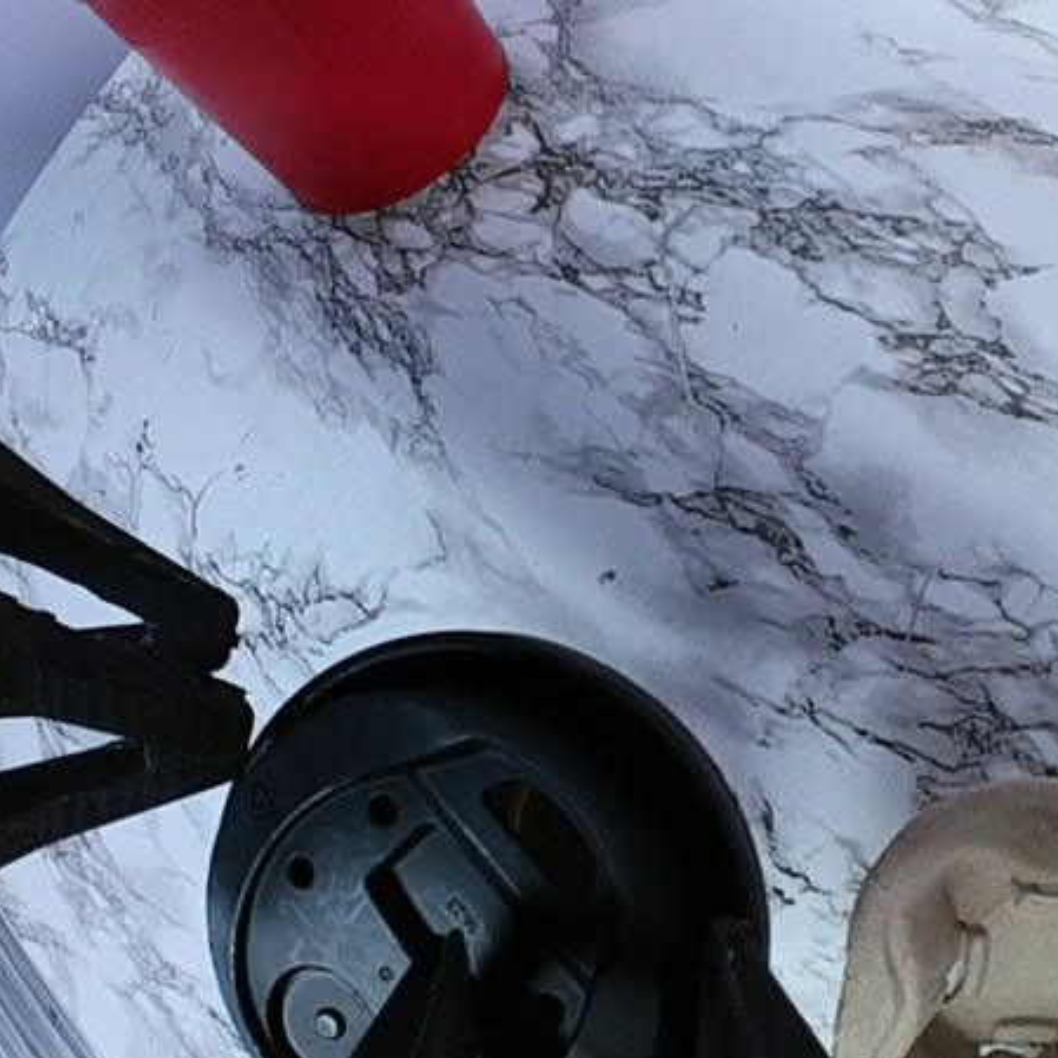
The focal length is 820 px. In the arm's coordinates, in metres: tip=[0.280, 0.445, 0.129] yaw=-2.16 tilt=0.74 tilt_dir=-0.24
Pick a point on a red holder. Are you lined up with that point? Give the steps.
Red holder: at (356, 100)
Where the gripper would land if lowered straight down: (586, 970)
Gap right in the image ≈ -0.095 m
Gap up in the image ≈ 0.230 m
Image right, in the arm's axes = (cos(yaw), sin(yaw)) = (cos(-2.16), sin(-2.16)) = (-0.556, -0.831)
Image up, in the arm's axes = (-sin(yaw), cos(yaw)) = (0.831, -0.556)
Move = gap right × image right + gap up × image up = -0.095 × (-0.556, -0.831) + 0.230 × (0.831, -0.556) = (0.244, -0.049) m
Goal = tip + move = (0.280, 0.445) + (0.244, -0.049) = (0.524, 0.396) m
Length of the move = √(0.244² + (-0.049)²) = 0.249 m
Lined up (within 0.02 m)? 0.249 ≥ 0.02, so no
